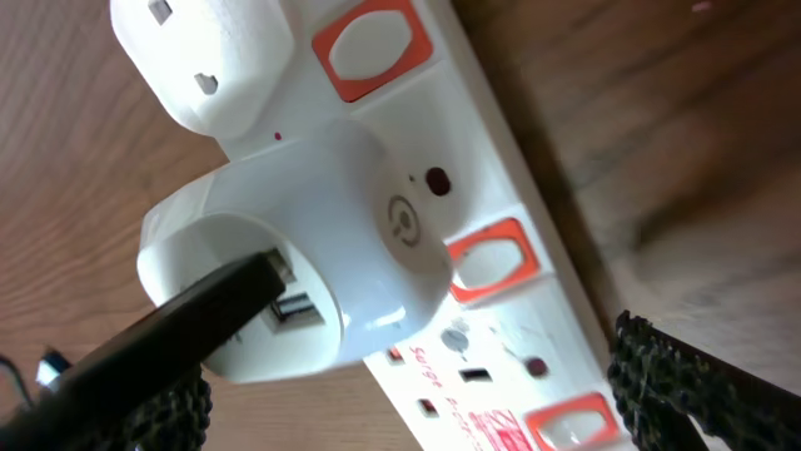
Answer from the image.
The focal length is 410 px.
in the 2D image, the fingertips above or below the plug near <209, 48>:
below
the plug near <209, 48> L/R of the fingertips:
left
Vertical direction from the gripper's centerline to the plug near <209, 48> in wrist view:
up
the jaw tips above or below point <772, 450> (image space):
above
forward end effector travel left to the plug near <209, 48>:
30 mm
